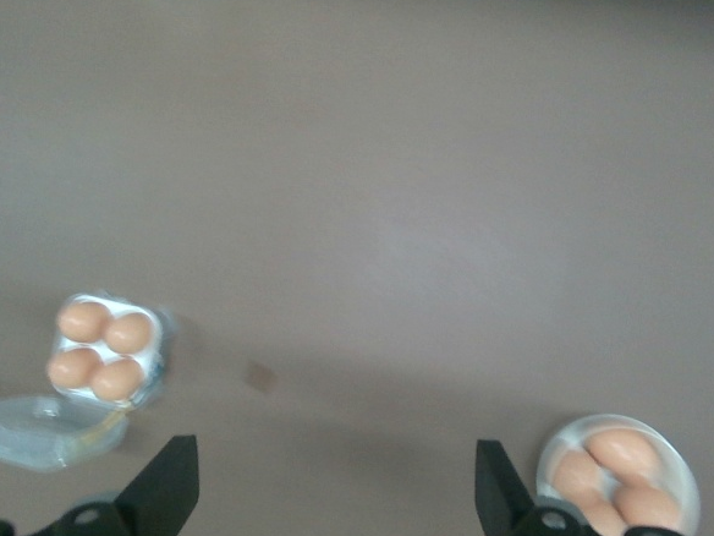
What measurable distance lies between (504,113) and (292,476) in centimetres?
41.1

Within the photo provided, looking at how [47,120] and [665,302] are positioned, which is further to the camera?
[47,120]

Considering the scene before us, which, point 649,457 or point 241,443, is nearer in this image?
point 649,457

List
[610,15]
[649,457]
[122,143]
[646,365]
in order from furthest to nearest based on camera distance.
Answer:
[122,143], [610,15], [646,365], [649,457]

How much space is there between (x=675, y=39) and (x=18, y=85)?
0.69 m

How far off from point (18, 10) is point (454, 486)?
691 millimetres

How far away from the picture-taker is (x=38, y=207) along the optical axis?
0.52 metres

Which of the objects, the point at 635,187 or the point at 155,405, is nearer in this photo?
the point at 635,187

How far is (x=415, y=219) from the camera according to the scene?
464 mm

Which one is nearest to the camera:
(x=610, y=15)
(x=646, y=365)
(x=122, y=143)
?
(x=646, y=365)

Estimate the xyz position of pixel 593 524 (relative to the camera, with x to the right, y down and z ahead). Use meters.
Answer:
(0.193, 0.209, 0.373)

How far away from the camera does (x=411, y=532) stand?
0.44m

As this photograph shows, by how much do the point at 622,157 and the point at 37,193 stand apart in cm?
60.8

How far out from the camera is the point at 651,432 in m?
0.39

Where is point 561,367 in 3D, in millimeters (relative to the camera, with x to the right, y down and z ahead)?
(191, 93, 432)

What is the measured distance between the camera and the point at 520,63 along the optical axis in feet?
1.51

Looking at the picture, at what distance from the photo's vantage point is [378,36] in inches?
19.09

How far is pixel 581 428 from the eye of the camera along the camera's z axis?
0.41 meters

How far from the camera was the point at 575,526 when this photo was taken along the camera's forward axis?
0.324 feet

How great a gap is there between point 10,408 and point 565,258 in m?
0.57

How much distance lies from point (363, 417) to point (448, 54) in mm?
369

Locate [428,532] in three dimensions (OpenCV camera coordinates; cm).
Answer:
(6.7, 24.9, 43.6)

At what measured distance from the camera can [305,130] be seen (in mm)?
488
